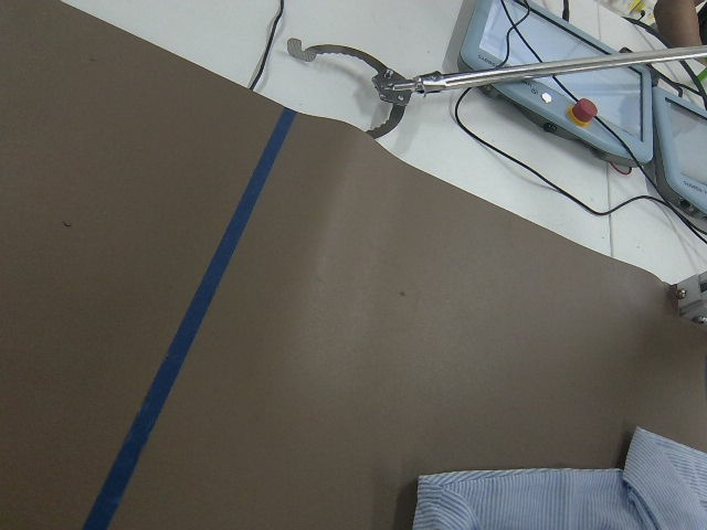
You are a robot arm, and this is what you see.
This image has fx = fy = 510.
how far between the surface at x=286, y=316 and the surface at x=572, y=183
0.488 meters.

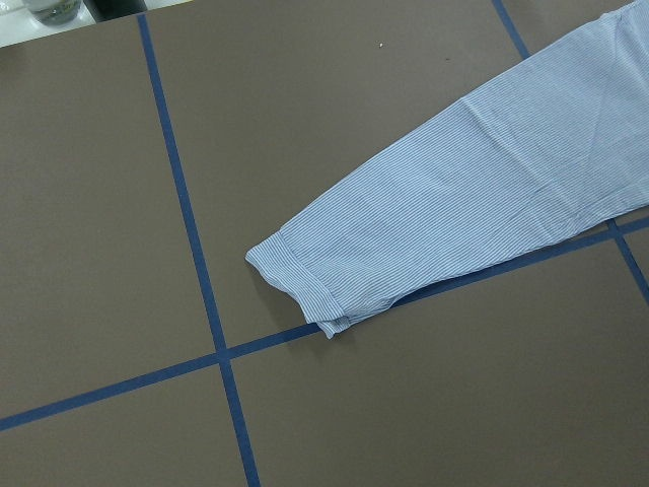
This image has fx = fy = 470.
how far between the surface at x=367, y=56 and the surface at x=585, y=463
0.451 meters.

